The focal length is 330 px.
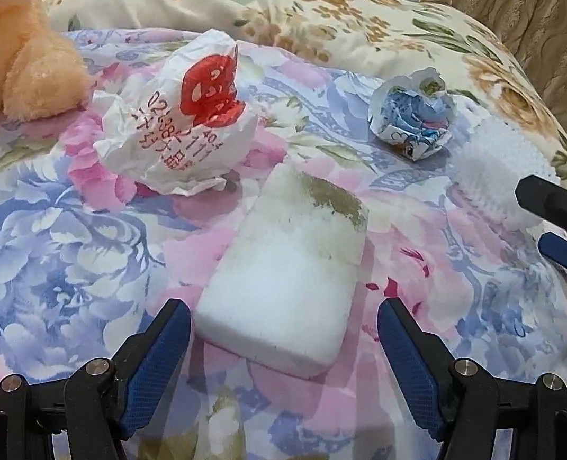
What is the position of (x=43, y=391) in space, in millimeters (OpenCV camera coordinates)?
(-65, 45, 63)

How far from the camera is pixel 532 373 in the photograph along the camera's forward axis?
0.431ft

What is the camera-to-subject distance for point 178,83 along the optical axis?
116 mm

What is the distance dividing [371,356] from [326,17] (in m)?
0.383

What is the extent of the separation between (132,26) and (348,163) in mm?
370

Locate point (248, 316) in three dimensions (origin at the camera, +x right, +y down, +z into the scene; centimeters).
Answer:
(-1.1, 2.7, 9.8)

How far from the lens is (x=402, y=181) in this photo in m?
0.195

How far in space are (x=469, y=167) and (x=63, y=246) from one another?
0.768 ft

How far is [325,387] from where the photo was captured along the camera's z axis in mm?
115

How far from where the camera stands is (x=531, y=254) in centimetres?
18.7

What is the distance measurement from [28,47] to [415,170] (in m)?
0.265

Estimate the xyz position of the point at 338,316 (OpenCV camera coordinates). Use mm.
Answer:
(18, 29, 106)

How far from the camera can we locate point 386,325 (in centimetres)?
10.9

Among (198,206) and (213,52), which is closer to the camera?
(213,52)

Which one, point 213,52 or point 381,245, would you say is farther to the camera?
point 381,245

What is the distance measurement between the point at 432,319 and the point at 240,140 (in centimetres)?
12.3

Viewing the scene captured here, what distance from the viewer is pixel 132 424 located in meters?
0.064

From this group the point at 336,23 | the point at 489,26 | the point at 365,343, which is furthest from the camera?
the point at 489,26

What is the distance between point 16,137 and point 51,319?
12.9 centimetres

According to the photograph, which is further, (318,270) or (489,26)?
(489,26)

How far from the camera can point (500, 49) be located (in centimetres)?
47.7

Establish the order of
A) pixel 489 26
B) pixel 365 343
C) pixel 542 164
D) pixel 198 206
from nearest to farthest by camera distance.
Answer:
pixel 365 343, pixel 198 206, pixel 542 164, pixel 489 26

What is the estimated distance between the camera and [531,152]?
0.175 m
